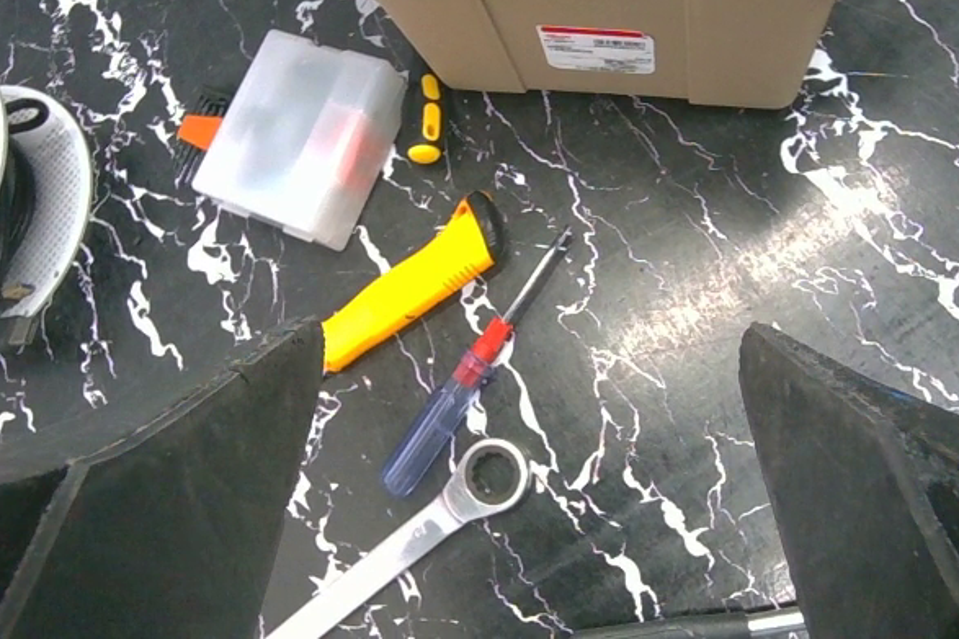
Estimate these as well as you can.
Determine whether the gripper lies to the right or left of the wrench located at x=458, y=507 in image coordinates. Right.
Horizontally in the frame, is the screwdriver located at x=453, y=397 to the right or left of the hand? Left.
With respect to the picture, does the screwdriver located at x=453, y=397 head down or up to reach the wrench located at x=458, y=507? Down.
